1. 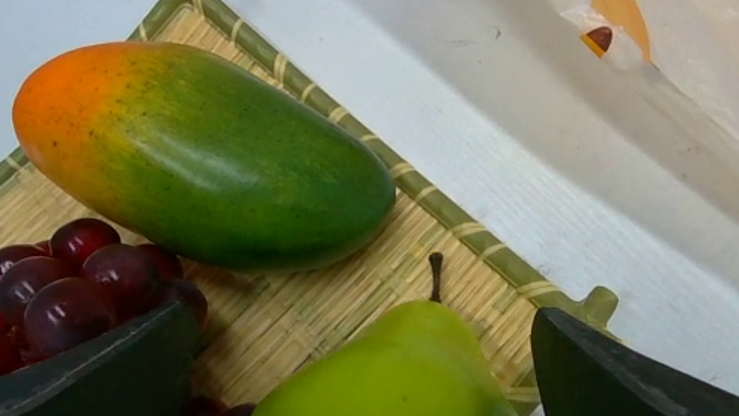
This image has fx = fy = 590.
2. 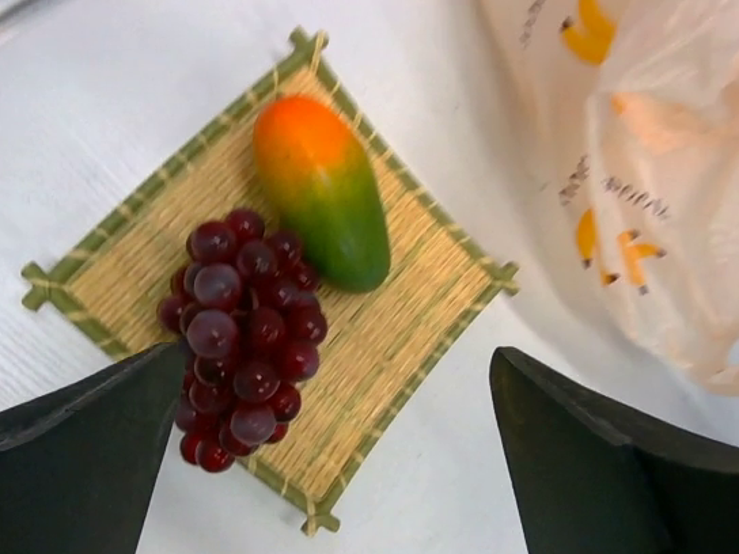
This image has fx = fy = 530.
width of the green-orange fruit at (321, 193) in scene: 0.058 meters
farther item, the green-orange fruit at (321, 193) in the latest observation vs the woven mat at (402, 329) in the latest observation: The woven mat
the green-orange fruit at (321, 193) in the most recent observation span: 0.117 meters
